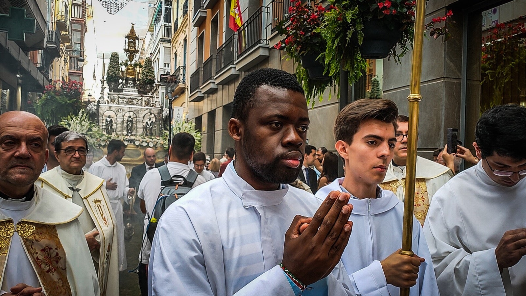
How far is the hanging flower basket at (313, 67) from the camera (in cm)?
397.5
